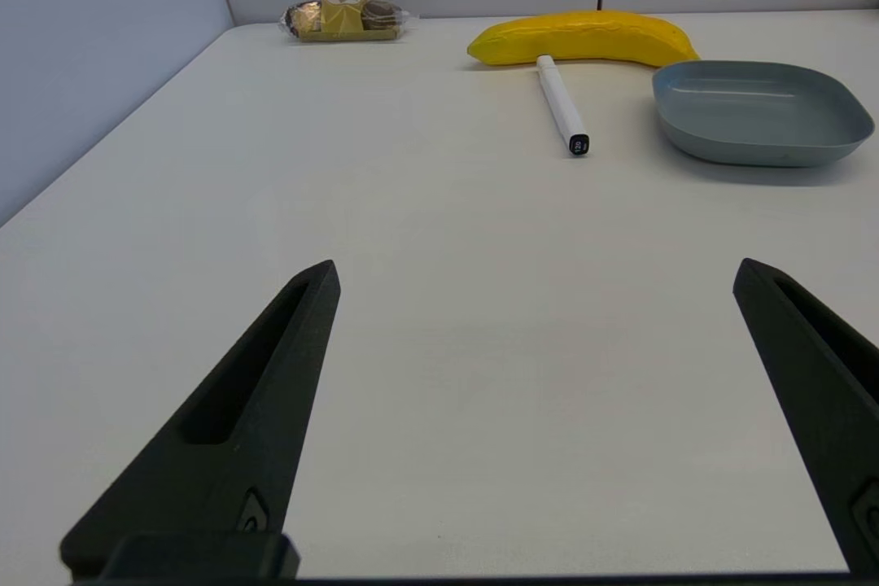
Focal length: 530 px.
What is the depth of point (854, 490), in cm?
8.0
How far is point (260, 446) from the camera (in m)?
0.08
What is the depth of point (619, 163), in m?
0.35
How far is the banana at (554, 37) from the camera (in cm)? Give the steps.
True size ≈ 18.0 cm
Edges: (477, 37), (688, 39)
Size in the image = √((688 − 477)² + (39 − 37)²) = 211 px
Distance = focal length × true size ÷ size in the image = 530 × 18.0 ÷ 211 = 45.2 cm
